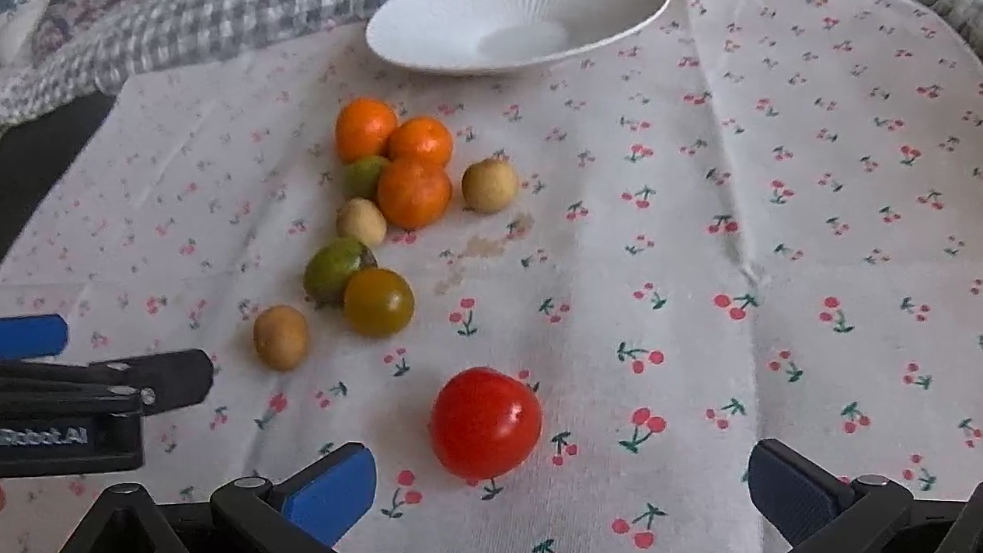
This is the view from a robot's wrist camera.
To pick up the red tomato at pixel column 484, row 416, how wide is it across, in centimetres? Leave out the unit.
3.7

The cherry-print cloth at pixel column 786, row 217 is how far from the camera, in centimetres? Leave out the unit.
26.1

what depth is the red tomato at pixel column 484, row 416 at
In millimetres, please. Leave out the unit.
185

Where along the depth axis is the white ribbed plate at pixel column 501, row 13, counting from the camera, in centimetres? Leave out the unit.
41.8

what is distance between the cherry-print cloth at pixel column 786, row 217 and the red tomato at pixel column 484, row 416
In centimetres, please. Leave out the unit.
17.1

